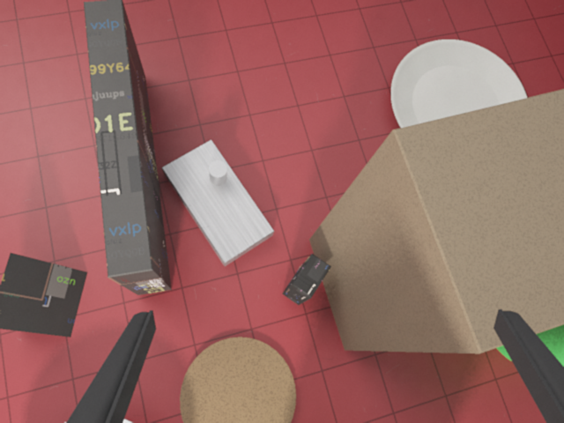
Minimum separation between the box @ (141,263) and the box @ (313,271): 91 mm
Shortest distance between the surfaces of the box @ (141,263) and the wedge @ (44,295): 38 mm
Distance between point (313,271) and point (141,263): 121 mm
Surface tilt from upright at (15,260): 37°
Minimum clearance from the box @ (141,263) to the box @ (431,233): 122 mm
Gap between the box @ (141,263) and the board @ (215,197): 5 mm
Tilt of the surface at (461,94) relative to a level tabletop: 0°
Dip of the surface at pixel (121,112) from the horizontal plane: 0°
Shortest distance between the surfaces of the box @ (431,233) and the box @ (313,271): 5 mm
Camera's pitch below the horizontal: 73°
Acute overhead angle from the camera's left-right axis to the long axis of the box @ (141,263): 80°
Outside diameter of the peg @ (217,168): 15 mm
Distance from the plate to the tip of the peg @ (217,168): 21 mm
